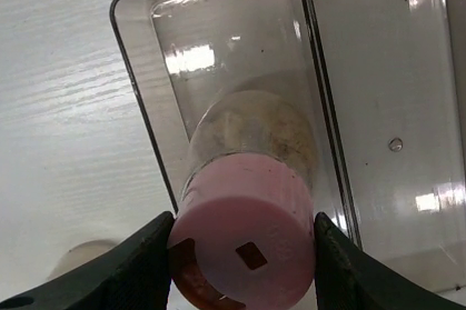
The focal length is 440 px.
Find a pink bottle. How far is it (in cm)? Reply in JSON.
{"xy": [241, 248], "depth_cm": 12.5}
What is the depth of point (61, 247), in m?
0.273
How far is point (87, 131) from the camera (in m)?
0.250
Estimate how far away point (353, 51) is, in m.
0.238
